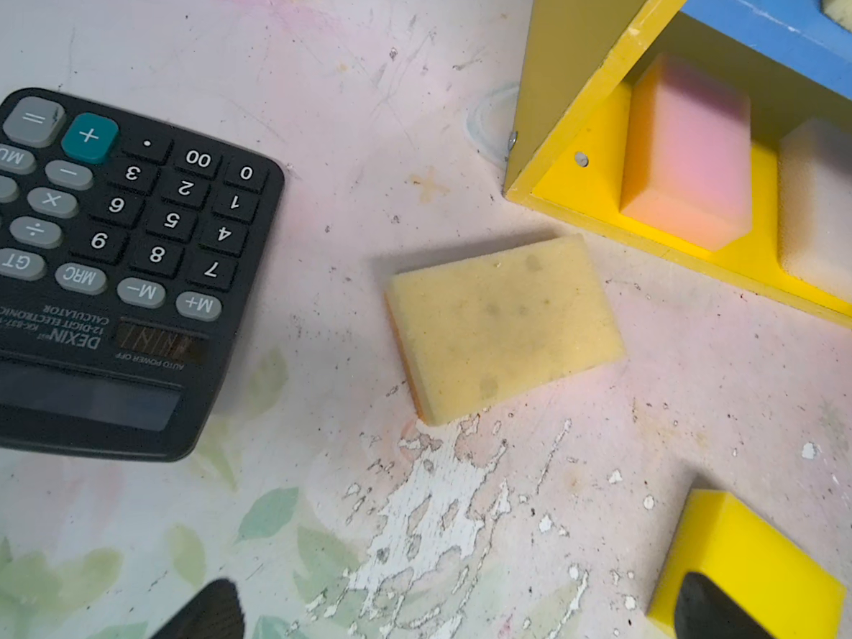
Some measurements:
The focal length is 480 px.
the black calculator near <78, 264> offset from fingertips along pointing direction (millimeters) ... 121
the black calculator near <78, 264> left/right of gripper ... left
